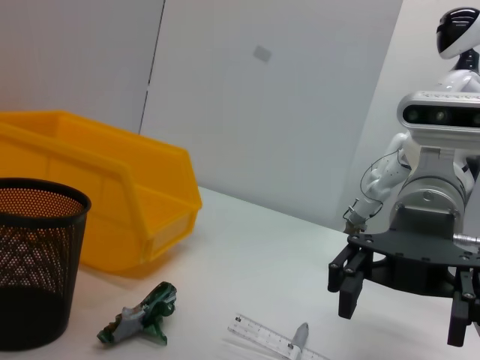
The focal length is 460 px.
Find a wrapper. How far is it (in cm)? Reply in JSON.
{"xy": [138, 325], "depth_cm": 37.7}
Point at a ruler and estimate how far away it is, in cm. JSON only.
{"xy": [267, 337], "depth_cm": 42.3}
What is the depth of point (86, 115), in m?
0.717
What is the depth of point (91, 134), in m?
0.584
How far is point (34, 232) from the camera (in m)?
0.311
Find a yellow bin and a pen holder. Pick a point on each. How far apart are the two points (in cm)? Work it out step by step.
Yellow bin: at (113, 202), depth ≈ 44.8 cm
Pen holder: at (34, 271), depth ≈ 32.2 cm
Gap across the image ≈ 4.7 cm
Depth gap = 44.8 − 32.2 = 12.6 cm
Total distance = √(gap across the image² + depth gap²) = √(4.7² + 12.6²) = 13.4 cm
